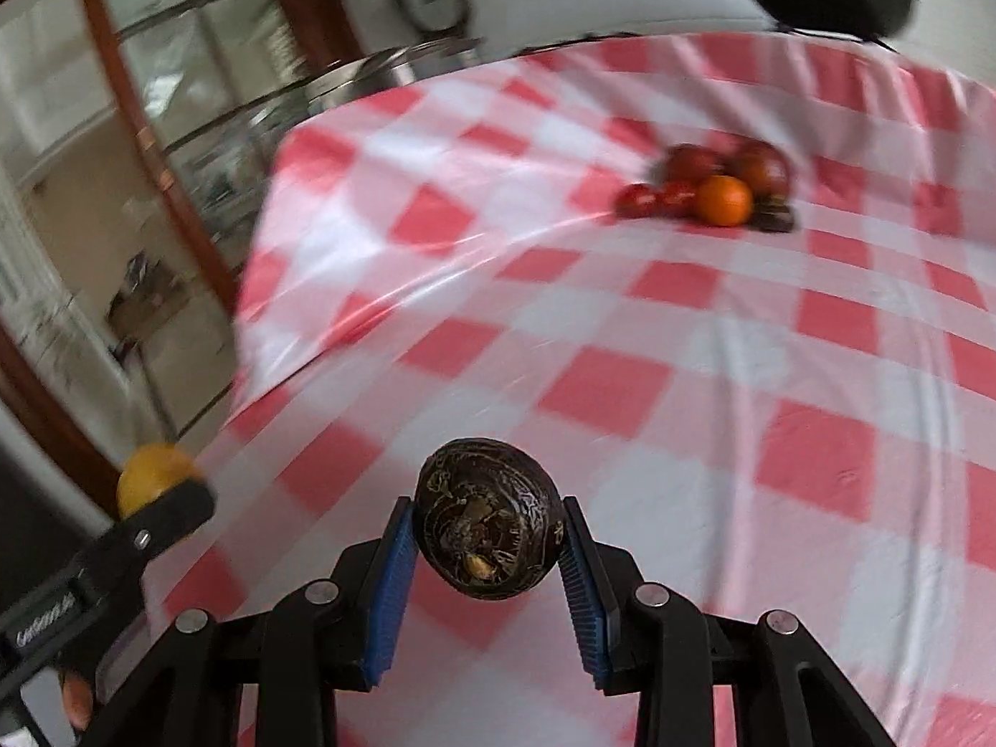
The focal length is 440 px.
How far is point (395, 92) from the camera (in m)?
0.33
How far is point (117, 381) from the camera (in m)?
2.37
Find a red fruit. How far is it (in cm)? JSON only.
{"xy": [689, 163], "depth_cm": 33.0}
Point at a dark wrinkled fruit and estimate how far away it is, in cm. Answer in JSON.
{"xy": [490, 510], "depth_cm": 9.8}
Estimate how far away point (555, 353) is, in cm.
25.5
